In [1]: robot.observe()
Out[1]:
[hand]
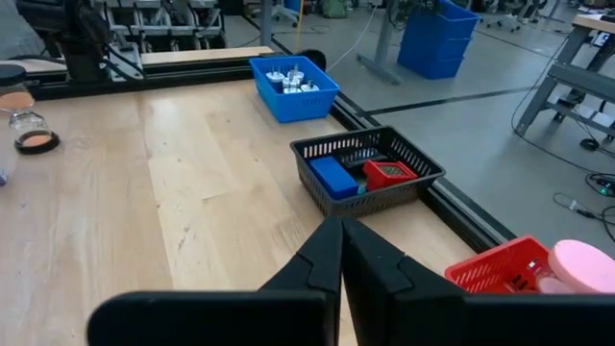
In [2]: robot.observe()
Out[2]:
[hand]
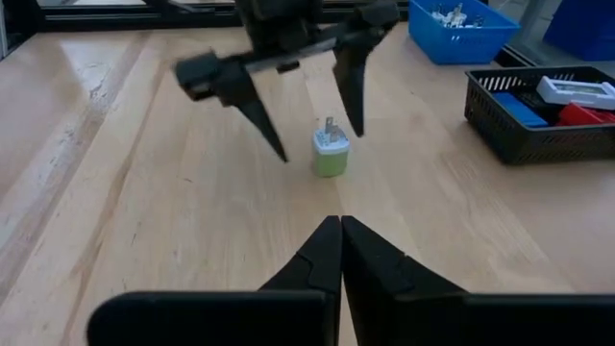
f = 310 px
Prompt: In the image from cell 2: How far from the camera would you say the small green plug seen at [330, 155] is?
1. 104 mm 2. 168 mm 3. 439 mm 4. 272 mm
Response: 4

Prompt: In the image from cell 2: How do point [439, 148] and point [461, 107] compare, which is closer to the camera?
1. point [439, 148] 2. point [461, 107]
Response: 1

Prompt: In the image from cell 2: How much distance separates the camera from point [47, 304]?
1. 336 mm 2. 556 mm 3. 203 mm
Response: 3

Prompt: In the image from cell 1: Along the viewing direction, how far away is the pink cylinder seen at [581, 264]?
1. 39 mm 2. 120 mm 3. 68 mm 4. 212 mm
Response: 4

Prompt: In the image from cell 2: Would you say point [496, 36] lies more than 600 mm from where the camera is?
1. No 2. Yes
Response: 1

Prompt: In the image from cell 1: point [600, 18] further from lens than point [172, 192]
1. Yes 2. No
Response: 1

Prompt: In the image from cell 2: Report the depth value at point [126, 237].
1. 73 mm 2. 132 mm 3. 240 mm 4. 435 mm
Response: 3

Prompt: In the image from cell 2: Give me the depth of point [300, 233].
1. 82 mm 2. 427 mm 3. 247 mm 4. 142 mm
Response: 3

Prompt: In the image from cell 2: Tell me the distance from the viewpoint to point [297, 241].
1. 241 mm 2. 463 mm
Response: 1

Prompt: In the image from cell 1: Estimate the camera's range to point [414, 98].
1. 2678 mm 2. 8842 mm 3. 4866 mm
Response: 1

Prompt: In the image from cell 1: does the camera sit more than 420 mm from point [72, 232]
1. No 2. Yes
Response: 1

